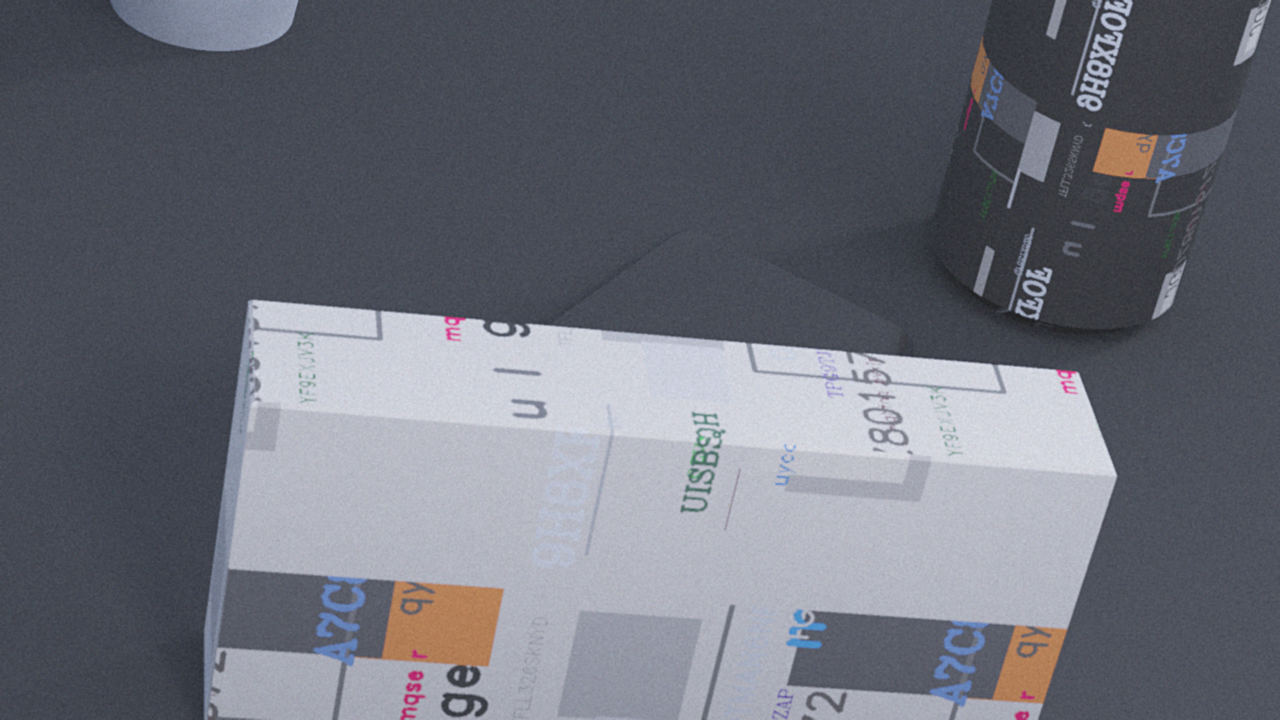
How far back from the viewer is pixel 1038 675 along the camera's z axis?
2.338 feet

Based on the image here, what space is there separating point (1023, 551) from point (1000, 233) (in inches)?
8.08

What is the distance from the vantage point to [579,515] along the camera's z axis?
0.673 metres

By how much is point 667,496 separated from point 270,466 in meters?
0.082

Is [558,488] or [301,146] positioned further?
[301,146]

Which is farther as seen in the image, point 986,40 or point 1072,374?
point 986,40

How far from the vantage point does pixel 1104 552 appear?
2.676 ft

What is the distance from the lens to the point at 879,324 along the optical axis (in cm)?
86.9

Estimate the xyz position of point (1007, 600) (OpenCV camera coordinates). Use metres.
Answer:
(0.079, 0.052, 0.699)

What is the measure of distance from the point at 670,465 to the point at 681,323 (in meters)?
0.186

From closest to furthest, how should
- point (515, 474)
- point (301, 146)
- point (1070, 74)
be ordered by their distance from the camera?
point (515, 474) → point (1070, 74) → point (301, 146)

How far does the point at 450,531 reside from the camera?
0.672 meters

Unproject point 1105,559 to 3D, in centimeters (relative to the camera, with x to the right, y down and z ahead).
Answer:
(11.6, 5.0, 81.3)

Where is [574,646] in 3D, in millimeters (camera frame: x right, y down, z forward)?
(-14, 61, 694)

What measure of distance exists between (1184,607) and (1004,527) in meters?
0.131

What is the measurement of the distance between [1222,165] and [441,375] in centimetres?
39.7

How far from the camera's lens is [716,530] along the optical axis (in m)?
0.679

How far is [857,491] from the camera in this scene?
677mm

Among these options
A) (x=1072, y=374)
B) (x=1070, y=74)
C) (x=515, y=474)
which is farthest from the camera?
(x=1070, y=74)

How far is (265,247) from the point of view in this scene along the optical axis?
86.1 centimetres

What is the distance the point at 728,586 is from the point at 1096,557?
15.7cm

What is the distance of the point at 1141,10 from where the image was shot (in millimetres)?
835

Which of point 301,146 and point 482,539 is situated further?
point 301,146
